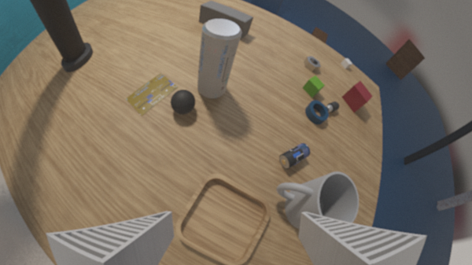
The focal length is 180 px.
the ball up/down offset (gripper frame): up 114 millimetres
gripper tip distance to the card: 279 millimetres
gripper-frame in-plane fingertip move to the roll of tape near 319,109: right 179 millimetres and up 124 millimetres
in-hand camera vertical offset from the gripper's centerline to the block near 313,86: up 175 millimetres
the battery above/below tool axis (wrist cam): up 32 millimetres
